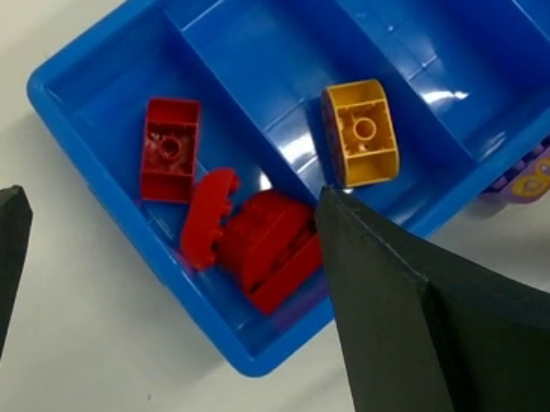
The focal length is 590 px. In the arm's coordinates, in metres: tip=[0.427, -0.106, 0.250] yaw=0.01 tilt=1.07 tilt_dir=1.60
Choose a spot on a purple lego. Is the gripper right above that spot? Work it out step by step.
Purple lego: at (526, 181)
Spot straight below the gripper: (197, 227)
Offset right in the picture ≈ 0.199 m
Offset up in the picture ≈ 0.026 m
Picture right, in the arm's axes = (cos(yaw), sin(yaw)) = (cos(0.01), sin(0.01)) = (1.000, 0.010)
Picture up, in the arm's axes = (-sin(yaw), cos(yaw)) = (-0.010, 1.000)
Move = offset right × picture right + offset up × picture up = 0.199 × (1.000, 0.010) + 0.026 × (-0.010, 1.000) = (0.199, 0.028) m
Target = tip + move = (0.427, -0.106) + (0.199, 0.028) = (0.626, -0.078) m
Distance to move = √(0.199² + 0.028²) = 0.201 m
Lined up (within 0.02 m)? 0.201 ≥ 0.02, so no
